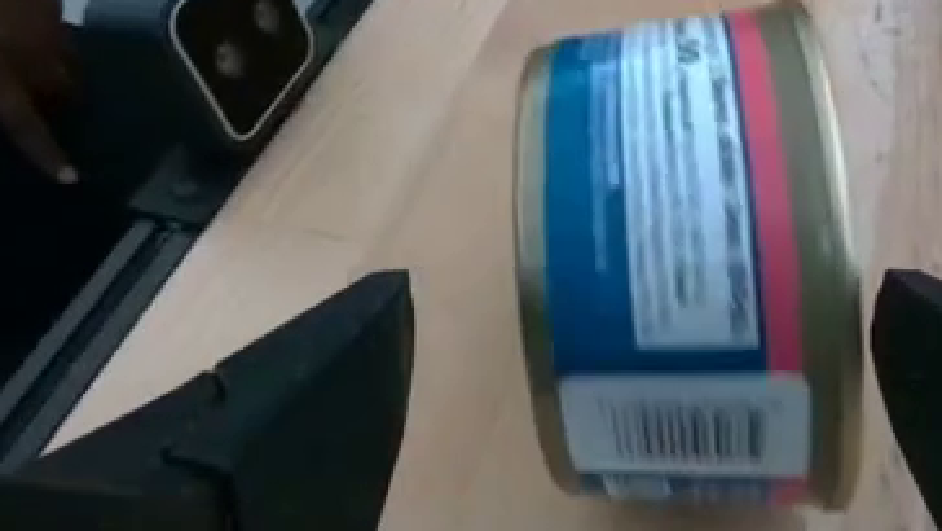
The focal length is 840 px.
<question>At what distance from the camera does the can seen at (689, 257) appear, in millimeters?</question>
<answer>108</answer>
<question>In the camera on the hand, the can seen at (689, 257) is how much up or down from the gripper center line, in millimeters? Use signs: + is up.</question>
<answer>+5</answer>
